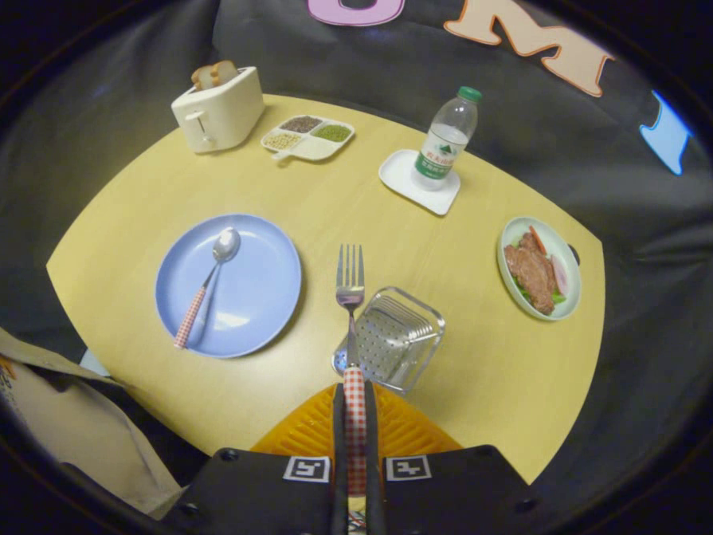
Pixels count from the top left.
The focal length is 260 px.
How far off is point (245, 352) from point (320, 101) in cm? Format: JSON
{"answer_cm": 76.0}
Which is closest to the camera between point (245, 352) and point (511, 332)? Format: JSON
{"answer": "point (245, 352)"}
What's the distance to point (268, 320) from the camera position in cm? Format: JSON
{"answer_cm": 30.1}
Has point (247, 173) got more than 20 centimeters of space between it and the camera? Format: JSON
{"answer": true}
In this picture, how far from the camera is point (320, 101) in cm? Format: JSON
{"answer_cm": 61.6}
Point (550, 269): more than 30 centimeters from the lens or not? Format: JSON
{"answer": true}
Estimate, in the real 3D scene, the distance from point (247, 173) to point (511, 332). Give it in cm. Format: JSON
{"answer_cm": 54.6}
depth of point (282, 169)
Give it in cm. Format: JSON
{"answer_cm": 43.5}
